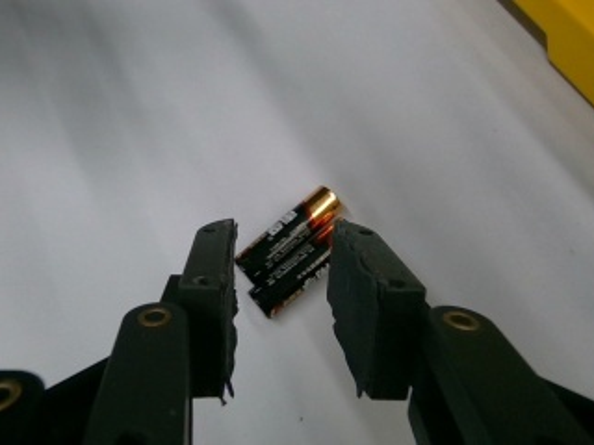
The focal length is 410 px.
Measured along its longest side, the batteries @ 290,253 is about 4.9 cm.
Measured across, the batteries @ 290,253 comes to 2.5 cm.
